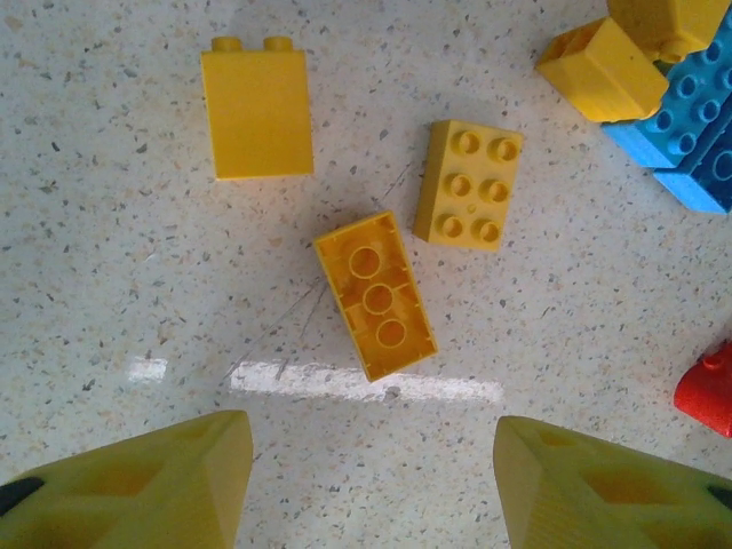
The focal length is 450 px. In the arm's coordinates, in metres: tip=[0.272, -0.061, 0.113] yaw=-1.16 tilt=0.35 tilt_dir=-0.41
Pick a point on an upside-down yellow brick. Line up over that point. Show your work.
Upside-down yellow brick: at (375, 294)
Going straight down, the gripper lands at: (311, 298)
Offset right in the image ≈ 0.023 m
Offset up in the image ≈ 0.005 m
Image right, in the arm's axes = (cos(yaw), sin(yaw)) = (cos(-1.16), sin(-1.16)) = (0.399, -0.917)
Image up, in the arm's axes = (-sin(yaw), cos(yaw)) = (0.917, 0.399)
Move = offset right × image right + offset up × image up = 0.023 × (0.399, -0.917) + 0.005 × (0.917, 0.399) = (0.014, -0.019) m
New position = tip + move = (0.272, -0.061) + (0.014, -0.019) = (0.286, -0.080) m
Length of the move = √(0.014² + (-0.019)²) = 0.024 m
Lined up before moving (within 0.02 m)? 0.024 ≥ 0.02, so no
